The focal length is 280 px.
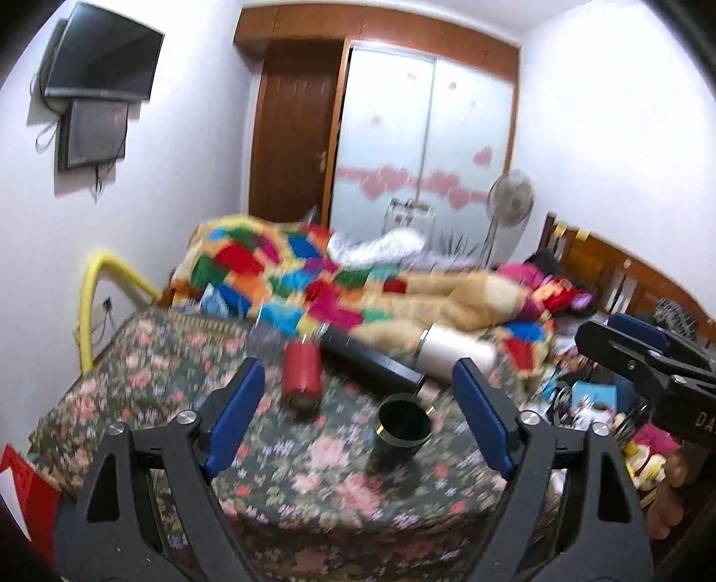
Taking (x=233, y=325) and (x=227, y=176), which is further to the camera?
(x=227, y=176)

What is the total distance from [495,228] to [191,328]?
2142mm

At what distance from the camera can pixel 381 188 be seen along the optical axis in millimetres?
2201

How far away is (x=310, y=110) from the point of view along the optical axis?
7.840 ft

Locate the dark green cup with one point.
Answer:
[403,425]

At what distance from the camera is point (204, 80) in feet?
4.560

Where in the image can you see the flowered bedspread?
(313,492)

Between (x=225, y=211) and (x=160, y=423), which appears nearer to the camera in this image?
(x=160, y=423)

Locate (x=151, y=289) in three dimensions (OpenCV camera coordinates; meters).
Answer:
(-1.211, 0.005, 1.283)

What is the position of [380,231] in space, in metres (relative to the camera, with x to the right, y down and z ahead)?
(0.191, -0.496, 2.346)

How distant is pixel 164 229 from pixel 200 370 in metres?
1.527

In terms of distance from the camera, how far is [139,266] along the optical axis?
1.249m

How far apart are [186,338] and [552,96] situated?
2.564 m

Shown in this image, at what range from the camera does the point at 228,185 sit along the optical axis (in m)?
2.395

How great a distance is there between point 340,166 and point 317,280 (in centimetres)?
155.6

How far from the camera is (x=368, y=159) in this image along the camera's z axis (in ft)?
6.887

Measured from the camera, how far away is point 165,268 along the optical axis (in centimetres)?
154.3

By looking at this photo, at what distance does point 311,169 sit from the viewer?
2665 millimetres

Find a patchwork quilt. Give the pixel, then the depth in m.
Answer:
[278, 268], 0.985 m

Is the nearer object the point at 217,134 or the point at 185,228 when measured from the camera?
the point at 185,228
